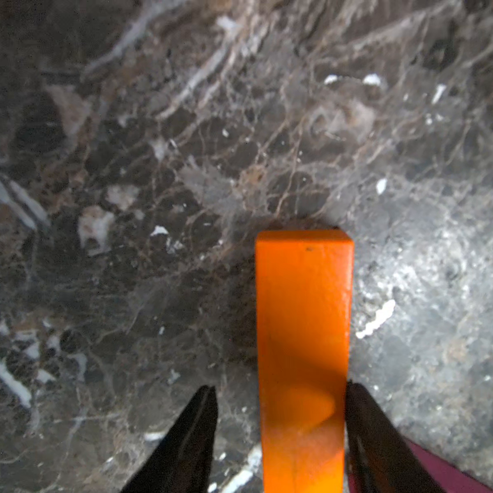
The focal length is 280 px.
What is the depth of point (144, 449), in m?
0.12
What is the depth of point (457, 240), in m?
0.09
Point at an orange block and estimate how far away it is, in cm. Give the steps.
Location: (303, 261)
Opposite edges: (258, 361), (348, 361)
Apparent size = 348 - 258 = 90 px
Physical size ≈ 2.8 cm
Depth = focal length * physical size / apparent size = 280 * 2.8 / 90 = 8.7 cm
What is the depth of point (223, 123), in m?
0.09
